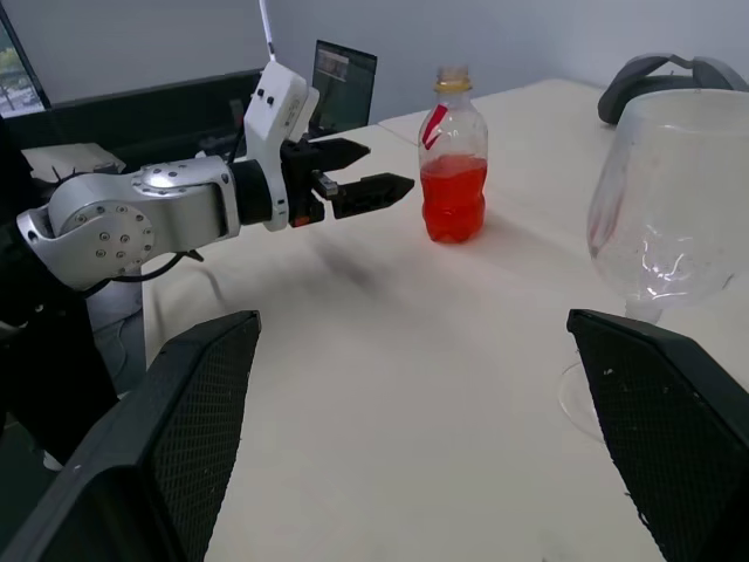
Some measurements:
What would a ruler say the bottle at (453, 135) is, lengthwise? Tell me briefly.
It's 6 inches long.
